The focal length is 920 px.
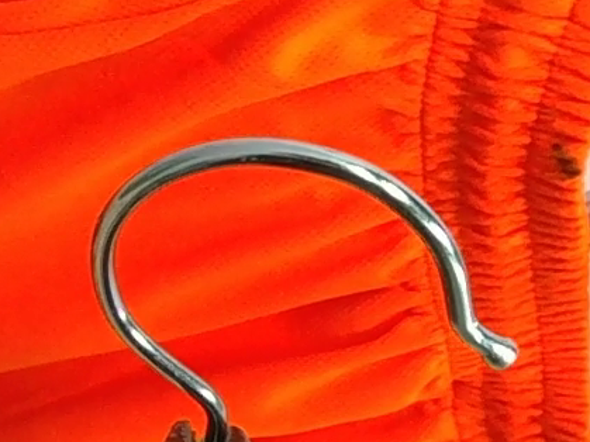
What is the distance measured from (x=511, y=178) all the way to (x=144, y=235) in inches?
4.40

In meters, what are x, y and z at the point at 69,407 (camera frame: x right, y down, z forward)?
(-0.085, 0.070, 0.332)

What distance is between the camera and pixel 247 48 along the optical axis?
0.236 meters

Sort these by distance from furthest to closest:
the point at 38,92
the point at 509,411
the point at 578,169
the point at 509,411, the point at 38,92, the point at 578,169

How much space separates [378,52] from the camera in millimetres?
241

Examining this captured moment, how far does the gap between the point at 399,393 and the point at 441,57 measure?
108 mm

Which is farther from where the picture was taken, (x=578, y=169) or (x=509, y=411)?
(x=509, y=411)

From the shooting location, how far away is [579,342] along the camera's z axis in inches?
10.84

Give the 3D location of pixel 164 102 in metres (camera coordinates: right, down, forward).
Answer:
(-0.036, -0.032, 0.253)

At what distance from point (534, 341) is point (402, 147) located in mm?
73

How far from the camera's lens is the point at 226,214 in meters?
0.277

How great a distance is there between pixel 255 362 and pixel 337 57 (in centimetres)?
10.9

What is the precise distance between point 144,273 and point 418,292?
8.6cm

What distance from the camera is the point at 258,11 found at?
0.236 m

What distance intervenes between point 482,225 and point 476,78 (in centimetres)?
4.3

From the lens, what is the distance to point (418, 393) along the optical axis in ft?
0.958

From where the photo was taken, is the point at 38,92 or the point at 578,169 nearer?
the point at 578,169

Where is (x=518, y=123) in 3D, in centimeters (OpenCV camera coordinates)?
(5.5, -2.4, 24.0)

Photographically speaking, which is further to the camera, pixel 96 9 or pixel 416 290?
pixel 416 290

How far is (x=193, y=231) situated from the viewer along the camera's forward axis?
0.282 metres

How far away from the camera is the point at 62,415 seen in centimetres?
33.2

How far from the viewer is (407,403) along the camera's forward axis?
294mm

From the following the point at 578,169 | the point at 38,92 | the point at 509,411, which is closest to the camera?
the point at 578,169
